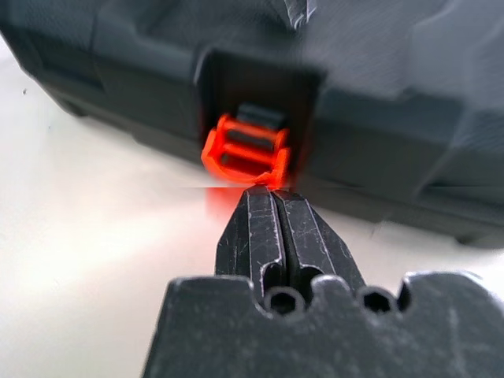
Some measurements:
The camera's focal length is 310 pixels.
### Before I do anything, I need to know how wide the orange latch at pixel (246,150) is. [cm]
Maybe 3 centimetres.

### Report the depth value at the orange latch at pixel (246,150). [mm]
Maybe 114 millimetres.

